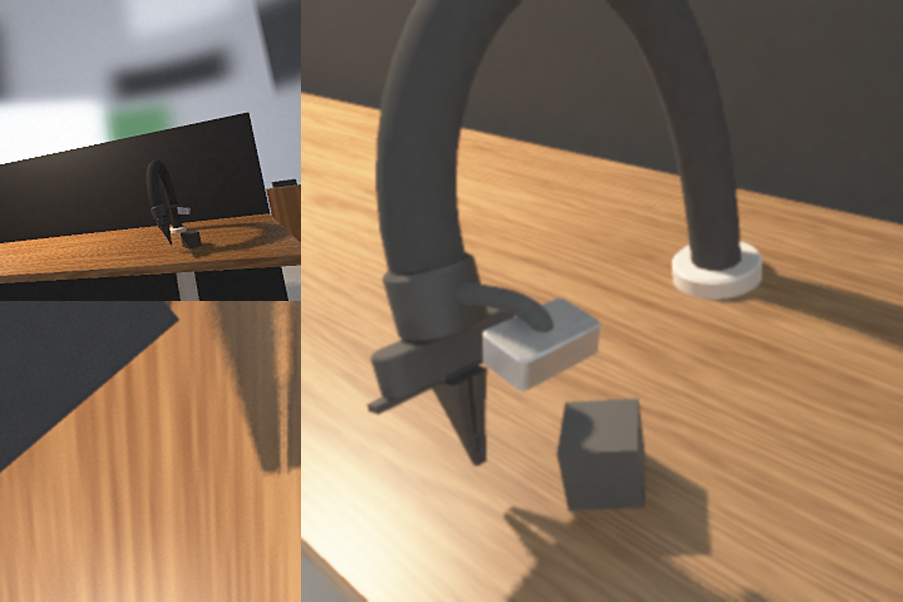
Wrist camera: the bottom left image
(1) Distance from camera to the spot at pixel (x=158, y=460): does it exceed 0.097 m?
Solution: Yes
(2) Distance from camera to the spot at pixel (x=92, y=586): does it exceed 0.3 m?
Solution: No
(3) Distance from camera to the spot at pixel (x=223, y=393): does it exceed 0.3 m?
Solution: No
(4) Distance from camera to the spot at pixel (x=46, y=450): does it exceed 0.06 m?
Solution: Yes
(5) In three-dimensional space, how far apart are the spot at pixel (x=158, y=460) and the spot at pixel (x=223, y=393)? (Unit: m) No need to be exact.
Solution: 0.02 m
